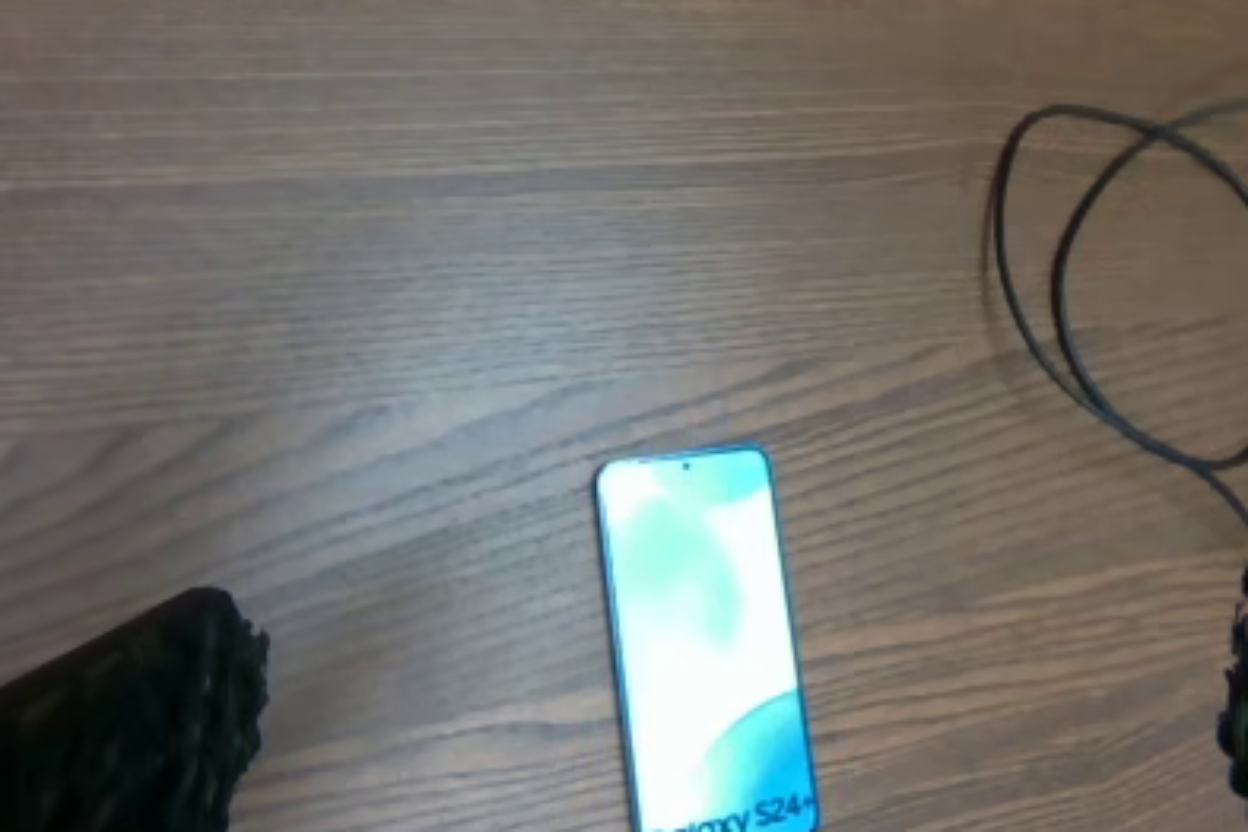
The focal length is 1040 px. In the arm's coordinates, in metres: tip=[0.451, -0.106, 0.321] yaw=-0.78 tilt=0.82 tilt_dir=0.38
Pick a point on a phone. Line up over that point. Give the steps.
Phone: at (722, 770)
Spot straight below the gripper: (402, 583)
Gap right in the picture ≈ 0.126 m
Gap up in the picture ≈ -0.071 m
Picture right, in the arm's axes = (cos(yaw), sin(yaw)) = (cos(-0.78), sin(-0.78)) = (0.711, -0.703)
Picture up, in the arm's axes = (-sin(yaw), cos(yaw)) = (0.703, 0.711)
Move = gap right × picture right + gap up × picture up = 0.126 × (0.711, -0.703) + (-0.071) × (0.703, 0.711) = (0.040, -0.139) m
Target = tip + move = (0.451, -0.106) + (0.040, -0.139) = (0.491, -0.245) m
Length of the move = √(0.040² + (-0.139)²) = 0.145 m
Already lined up (within 0.02 m)? 0.145 ≥ 0.02, so no
